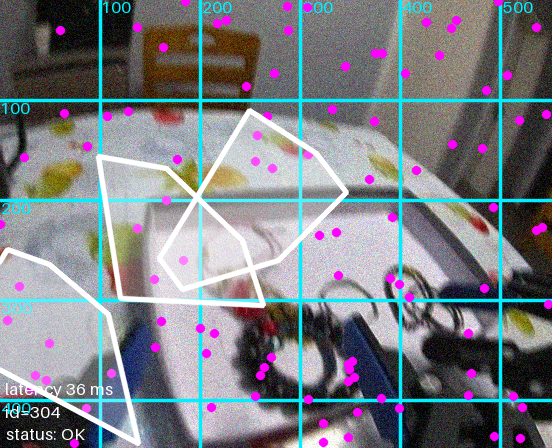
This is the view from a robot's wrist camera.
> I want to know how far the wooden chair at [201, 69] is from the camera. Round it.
0.98 meters
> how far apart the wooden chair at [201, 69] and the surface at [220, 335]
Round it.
1.03 meters
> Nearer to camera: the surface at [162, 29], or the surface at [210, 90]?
the surface at [162, 29]
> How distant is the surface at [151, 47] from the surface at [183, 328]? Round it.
1.01 meters
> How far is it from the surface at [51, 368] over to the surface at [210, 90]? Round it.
1.14 meters
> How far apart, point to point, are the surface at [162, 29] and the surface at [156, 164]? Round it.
0.80 meters
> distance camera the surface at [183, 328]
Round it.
0.19 meters
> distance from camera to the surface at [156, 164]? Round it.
0.35 meters
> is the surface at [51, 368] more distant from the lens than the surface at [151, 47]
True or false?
false
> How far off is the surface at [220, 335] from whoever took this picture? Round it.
0.19 meters
